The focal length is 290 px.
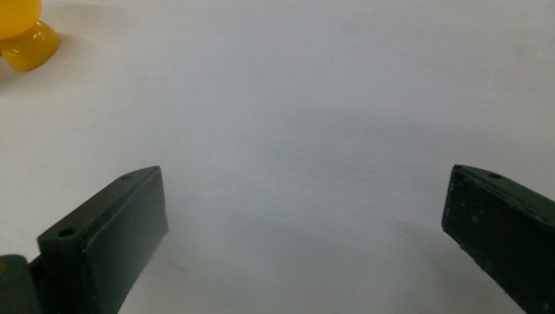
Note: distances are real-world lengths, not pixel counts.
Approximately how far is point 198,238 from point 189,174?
0.114ft

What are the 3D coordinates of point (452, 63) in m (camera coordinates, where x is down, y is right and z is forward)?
(-0.054, 0.102, 0.164)

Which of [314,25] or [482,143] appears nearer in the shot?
[482,143]

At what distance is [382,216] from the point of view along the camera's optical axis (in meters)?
0.120

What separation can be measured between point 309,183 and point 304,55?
0.095 m

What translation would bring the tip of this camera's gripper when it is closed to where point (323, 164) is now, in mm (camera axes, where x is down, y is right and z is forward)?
(-3, 14, 25)

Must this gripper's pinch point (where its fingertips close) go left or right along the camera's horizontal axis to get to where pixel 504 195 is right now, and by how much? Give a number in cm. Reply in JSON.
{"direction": "right", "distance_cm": 4.6}

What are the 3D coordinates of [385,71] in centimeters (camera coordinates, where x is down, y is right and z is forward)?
(-5.1, 6.4, 16.8)

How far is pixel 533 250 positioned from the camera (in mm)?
61

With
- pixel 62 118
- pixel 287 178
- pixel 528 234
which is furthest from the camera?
pixel 62 118

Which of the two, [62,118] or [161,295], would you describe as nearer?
[161,295]

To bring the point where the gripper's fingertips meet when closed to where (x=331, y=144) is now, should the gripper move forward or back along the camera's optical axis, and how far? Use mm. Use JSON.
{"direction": "forward", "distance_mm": 31}

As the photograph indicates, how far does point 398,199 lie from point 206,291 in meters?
0.088

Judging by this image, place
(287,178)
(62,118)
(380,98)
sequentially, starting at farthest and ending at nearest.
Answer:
(62,118) → (380,98) → (287,178)

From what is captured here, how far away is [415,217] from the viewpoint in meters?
0.118

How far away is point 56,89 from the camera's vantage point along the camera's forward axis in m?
0.201

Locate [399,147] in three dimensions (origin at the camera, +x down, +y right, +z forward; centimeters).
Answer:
(-0.5, 5.9, 13.7)

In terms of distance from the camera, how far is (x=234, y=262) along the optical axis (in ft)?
0.384

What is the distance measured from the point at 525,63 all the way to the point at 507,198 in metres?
0.136

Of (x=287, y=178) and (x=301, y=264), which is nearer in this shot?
(x=301, y=264)

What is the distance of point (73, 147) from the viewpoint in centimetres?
16.6

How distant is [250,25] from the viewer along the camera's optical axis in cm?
21.5

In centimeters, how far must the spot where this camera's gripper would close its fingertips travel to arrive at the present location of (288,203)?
2.2

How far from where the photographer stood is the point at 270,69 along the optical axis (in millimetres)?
182

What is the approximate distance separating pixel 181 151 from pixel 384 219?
0.107 m

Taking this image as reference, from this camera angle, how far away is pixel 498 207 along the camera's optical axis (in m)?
0.069
